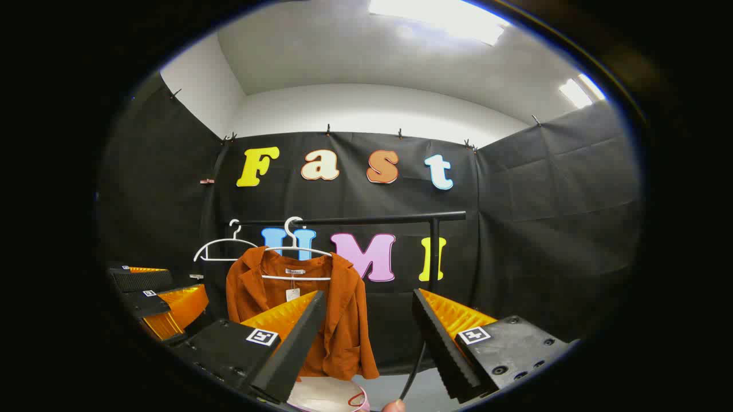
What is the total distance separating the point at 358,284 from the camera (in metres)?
0.49

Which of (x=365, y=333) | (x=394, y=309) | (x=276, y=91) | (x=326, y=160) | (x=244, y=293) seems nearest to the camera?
(x=244, y=293)

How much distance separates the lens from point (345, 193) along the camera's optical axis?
3.484 feet

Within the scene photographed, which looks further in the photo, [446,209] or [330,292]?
[446,209]

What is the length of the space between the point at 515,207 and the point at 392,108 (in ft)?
4.73

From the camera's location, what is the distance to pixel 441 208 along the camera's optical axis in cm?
111.6

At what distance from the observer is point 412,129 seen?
143.5 cm

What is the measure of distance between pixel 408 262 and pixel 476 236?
521 mm

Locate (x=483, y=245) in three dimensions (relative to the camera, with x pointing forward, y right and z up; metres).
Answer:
(1.007, 0.759, -0.256)

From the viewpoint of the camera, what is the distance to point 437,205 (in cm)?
111.9

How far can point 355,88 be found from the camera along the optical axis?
1.55 meters

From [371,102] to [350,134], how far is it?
0.66 meters

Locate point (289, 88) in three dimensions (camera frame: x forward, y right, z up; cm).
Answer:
(138.9, -83.5, 147.2)

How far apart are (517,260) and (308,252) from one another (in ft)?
3.98

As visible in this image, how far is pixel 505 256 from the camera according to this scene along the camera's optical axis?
0.85 meters

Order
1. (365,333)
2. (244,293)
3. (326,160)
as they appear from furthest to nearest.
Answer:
1. (326,160)
2. (365,333)
3. (244,293)

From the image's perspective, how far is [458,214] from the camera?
310 mm

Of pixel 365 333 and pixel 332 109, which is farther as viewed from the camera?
pixel 332 109

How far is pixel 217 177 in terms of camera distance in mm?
882

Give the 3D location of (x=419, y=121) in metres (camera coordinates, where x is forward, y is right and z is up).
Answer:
(1.493, 0.489, 0.963)

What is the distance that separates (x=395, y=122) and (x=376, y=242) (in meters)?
1.19

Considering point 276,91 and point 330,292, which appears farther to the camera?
point 276,91

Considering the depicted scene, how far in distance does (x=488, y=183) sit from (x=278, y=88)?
7.736 ft
